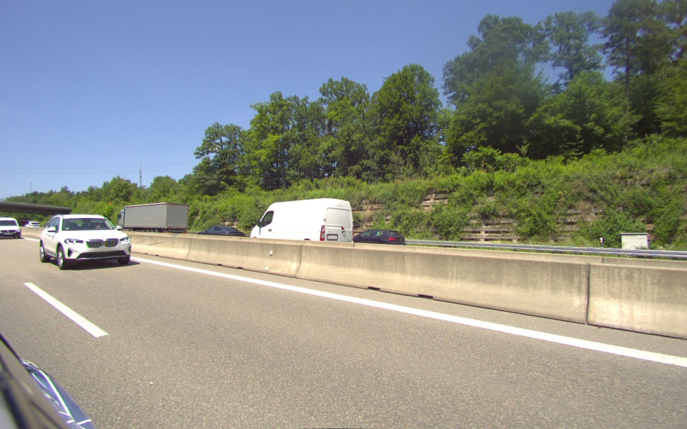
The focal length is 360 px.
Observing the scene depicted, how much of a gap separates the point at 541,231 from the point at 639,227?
5.39 meters

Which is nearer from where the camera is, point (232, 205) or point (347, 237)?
point (347, 237)

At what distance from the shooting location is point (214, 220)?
55.9 m

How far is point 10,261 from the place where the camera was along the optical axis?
13.6m

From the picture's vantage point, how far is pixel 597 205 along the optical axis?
23.8 metres

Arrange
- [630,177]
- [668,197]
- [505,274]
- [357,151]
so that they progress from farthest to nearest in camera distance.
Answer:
[357,151] > [630,177] > [668,197] > [505,274]

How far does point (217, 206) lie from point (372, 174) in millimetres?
24768

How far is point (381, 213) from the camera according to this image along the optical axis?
13.8 m

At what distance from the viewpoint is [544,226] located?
25324 mm

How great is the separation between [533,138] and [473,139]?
26.1 ft

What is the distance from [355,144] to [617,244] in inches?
1556

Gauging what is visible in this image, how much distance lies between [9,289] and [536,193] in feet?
96.3

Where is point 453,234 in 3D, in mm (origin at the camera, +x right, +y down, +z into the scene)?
(9568, 1714, 29595)

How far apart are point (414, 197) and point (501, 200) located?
7902mm

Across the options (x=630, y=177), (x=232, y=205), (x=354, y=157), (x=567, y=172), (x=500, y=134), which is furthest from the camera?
(x=354, y=157)

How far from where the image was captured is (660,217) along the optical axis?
70.6ft

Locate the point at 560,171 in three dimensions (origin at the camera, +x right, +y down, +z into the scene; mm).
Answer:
(16372, -2991, 26235)

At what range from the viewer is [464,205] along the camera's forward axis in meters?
30.1

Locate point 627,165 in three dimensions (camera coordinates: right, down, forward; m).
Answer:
(19.13, -3.07, 23.63)

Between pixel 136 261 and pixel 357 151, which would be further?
pixel 357 151

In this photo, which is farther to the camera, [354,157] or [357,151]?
[354,157]

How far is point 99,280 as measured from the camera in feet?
29.6

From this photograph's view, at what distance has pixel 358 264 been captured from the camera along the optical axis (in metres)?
7.73
